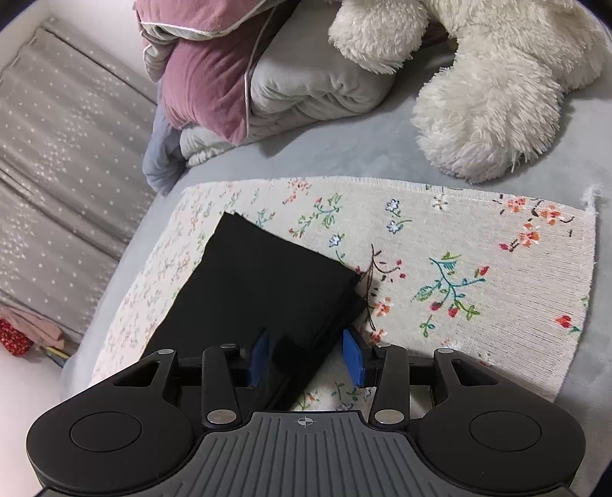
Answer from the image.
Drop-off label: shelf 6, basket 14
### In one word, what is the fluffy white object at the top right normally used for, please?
Cuddling

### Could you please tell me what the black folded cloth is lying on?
The black folded cloth is lying on a pale fabric with a floral pattern.

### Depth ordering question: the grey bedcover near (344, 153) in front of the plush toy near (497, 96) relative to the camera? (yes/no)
no

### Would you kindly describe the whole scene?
The photo shows a bed with a grey cover, with a light flower-patterned cloth spread over it and a black folded cloth on top. Pink and grey bedding is piled up at the back, next to a fluffy white stuffed toy, and a grey curtain with pale dots hangs on the left. The black gripper's jaws reach in from the bottom edge.

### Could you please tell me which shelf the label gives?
The label gives shelf 6.

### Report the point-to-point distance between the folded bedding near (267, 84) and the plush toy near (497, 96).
219 mm

